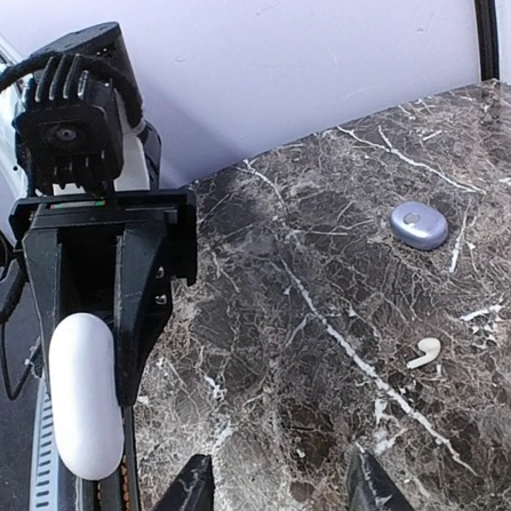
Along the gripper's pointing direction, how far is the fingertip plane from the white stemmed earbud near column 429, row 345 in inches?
Measured along the approach axis, the fingertips are short of the white stemmed earbud near column 429, row 345 by 6.9 inches.
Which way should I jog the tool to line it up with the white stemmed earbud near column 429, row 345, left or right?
In the photo, the white stemmed earbud near column 429, row 345 is found to the right of the gripper.
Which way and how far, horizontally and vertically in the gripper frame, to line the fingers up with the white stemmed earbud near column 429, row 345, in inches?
The alignment correction needed for the white stemmed earbud near column 429, row 345 in gripper coordinates is 4.6 inches to the right and 3.5 inches down.
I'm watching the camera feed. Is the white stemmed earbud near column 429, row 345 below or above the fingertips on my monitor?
The white stemmed earbud near column 429, row 345 appears above the fingertips in the image.
